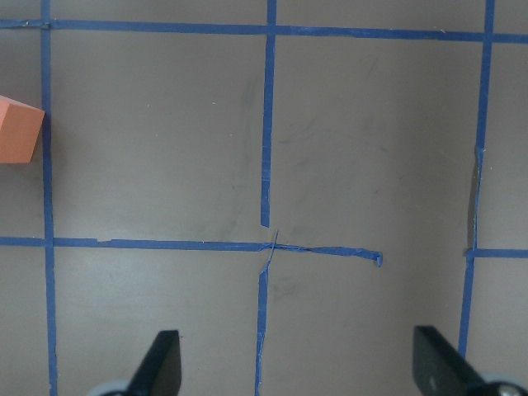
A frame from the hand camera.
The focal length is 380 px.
- distance, fingertips to the orange block: 366 millimeters
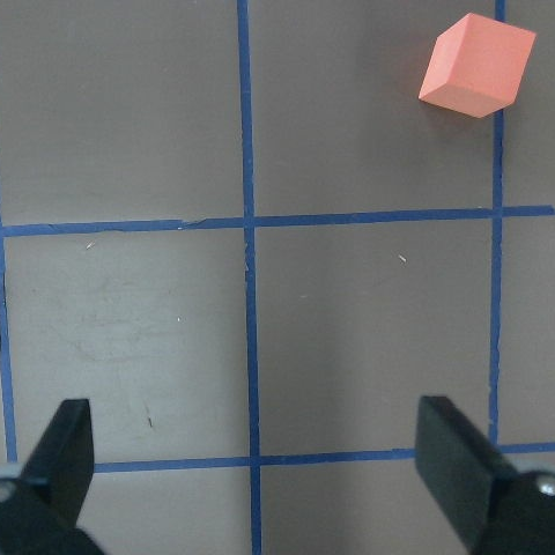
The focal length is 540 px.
- distance, fingertips to the orange block: 422 millimeters
